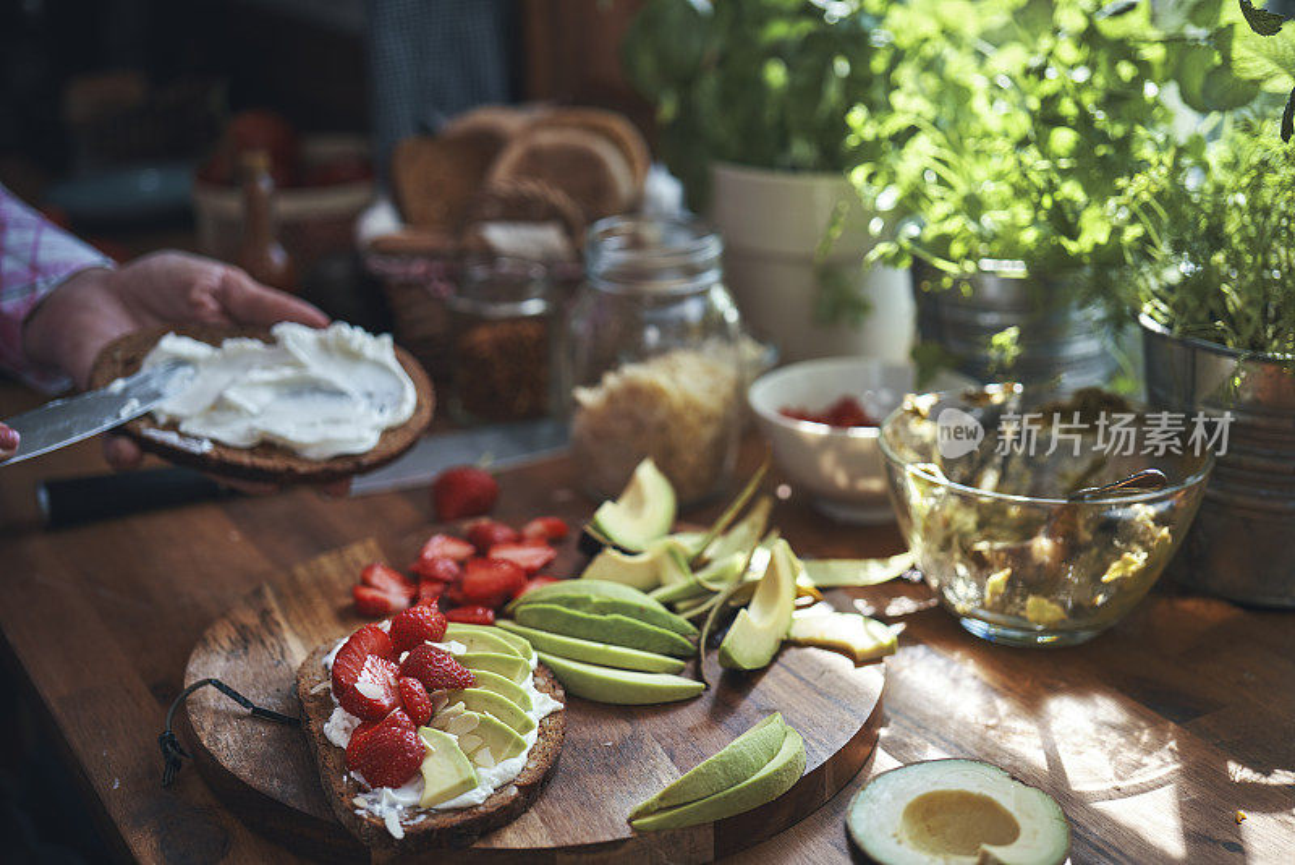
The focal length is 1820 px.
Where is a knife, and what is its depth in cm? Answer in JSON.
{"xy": [386, 478], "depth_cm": 105.6}
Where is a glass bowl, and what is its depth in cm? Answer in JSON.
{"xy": [1038, 507], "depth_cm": 82.2}
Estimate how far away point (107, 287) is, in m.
1.018
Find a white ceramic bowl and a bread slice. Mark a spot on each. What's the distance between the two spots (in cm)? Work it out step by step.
White ceramic bowl: pixel (827, 446), depth ≈ 96.5 cm
Bread slice: pixel (259, 454), depth ≈ 90.4 cm
Offset in the image plane ≈ 28.8 cm
Depth offset = 96.5 − 90.4 = 6.1 cm
Straight-line distance = √(offset in the image plane² + depth offset²) = √(28.8² + 6.1²) = 29.4 cm
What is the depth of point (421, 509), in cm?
102.0
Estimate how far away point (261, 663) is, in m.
0.839
